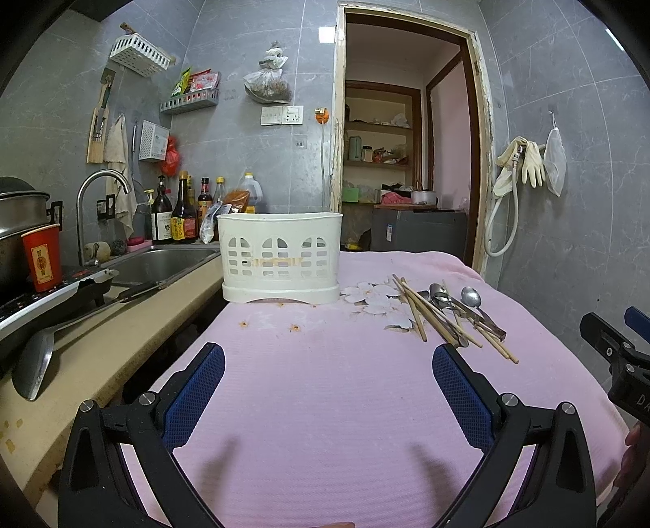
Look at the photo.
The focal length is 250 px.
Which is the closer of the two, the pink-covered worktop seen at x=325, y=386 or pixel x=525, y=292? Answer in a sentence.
Of the pink-covered worktop seen at x=325, y=386 and pixel x=525, y=292, the camera is closer to the pink-covered worktop seen at x=325, y=386.

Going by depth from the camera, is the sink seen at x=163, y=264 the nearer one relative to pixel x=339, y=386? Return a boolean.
false

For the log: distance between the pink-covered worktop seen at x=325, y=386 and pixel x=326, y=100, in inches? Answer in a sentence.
The distance from the pink-covered worktop seen at x=325, y=386 to pixel x=326, y=100 is 40in.

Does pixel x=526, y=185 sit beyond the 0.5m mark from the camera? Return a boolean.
true

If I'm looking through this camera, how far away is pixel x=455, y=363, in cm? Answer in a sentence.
Pixel x=455, y=363 is at a depth of 9cm.

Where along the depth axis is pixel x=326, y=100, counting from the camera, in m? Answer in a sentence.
Along the camera's viewing axis, pixel x=326, y=100 is 0.82m out.

